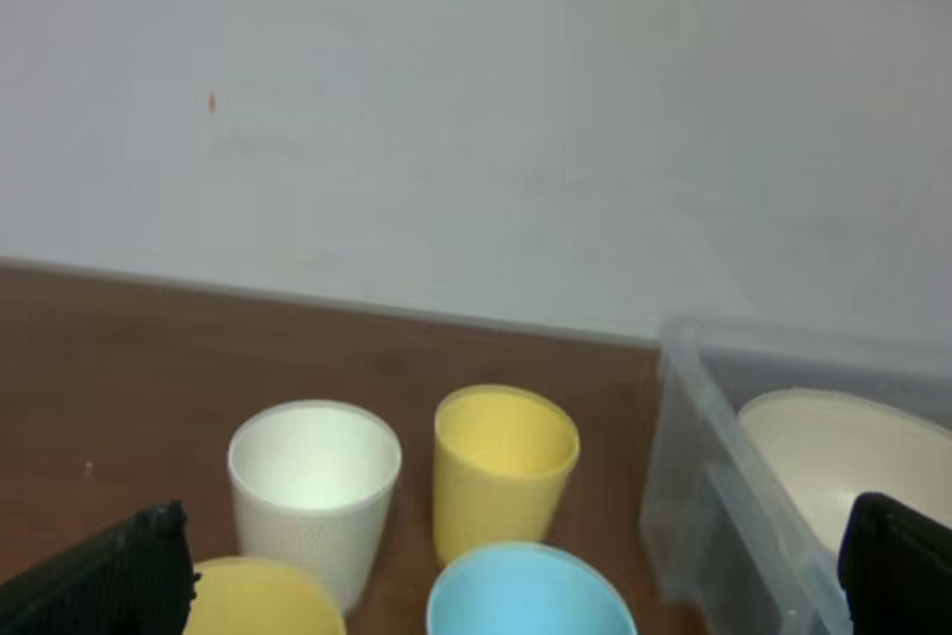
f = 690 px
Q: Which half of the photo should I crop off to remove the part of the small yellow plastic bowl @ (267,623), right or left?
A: left
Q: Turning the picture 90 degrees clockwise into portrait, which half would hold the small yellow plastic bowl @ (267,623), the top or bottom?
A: top
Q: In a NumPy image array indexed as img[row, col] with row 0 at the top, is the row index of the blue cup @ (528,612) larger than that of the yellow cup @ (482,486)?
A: yes
